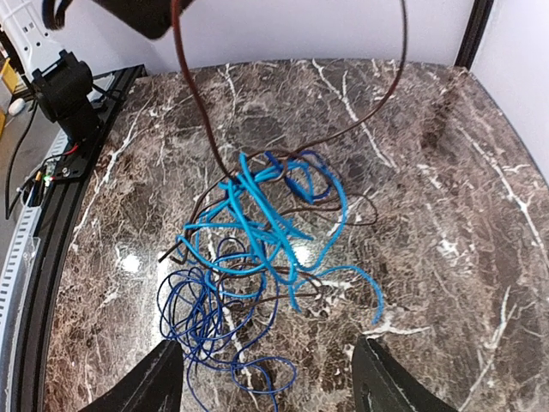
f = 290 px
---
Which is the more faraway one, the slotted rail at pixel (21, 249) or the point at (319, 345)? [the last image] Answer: The slotted rail at pixel (21, 249)
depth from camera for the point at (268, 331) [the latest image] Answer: 0.256 metres
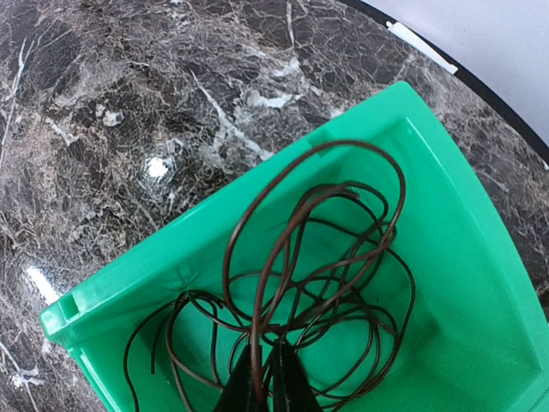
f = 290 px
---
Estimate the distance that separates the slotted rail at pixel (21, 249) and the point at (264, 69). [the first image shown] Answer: 0.494 metres
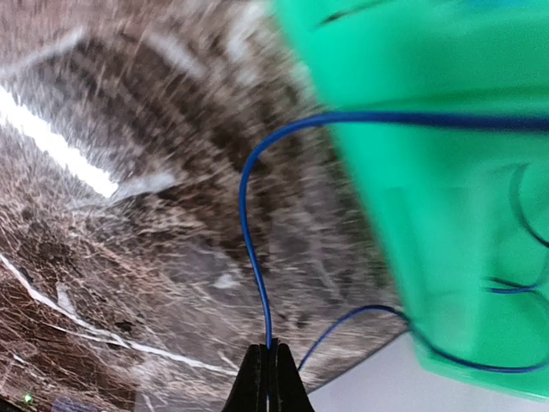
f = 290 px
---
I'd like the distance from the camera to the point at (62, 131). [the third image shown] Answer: 0.074 metres
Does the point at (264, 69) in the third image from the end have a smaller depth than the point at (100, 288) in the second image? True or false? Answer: False
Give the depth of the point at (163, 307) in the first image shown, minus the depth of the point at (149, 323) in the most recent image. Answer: 0.158 metres
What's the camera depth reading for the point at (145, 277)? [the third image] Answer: 0.103 metres
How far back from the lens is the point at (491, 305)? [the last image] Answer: 0.099 metres
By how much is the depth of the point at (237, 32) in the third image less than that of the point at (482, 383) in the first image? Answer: 0.132 metres
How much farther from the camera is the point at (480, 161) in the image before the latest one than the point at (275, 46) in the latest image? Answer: 0.078 metres
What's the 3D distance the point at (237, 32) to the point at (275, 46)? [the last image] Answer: 0.011 metres
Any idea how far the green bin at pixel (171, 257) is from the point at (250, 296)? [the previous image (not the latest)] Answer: 0.076 metres
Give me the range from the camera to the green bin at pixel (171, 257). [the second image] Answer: 0.075 metres
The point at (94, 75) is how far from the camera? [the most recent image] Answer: 0.069 metres
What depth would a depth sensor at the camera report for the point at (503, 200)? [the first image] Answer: 0.310 metres
